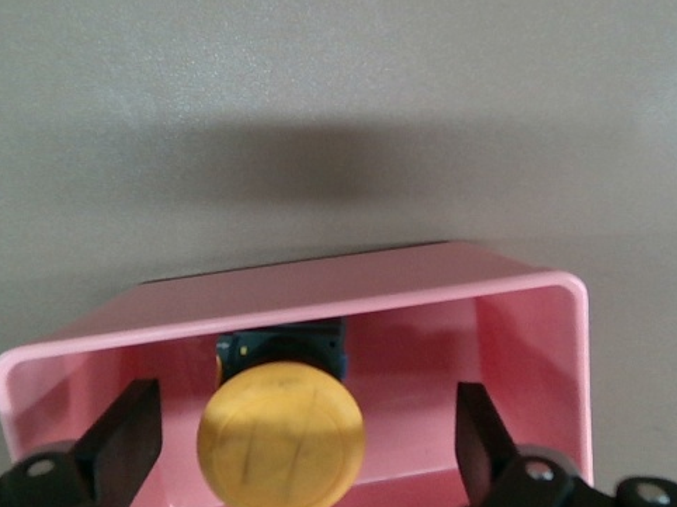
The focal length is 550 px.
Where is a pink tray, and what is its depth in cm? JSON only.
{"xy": [319, 285], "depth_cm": 15.5}
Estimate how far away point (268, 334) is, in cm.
14.4
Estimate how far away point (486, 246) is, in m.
0.207
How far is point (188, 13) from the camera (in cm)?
18.4
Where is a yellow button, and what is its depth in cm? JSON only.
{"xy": [278, 441], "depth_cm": 12.2}
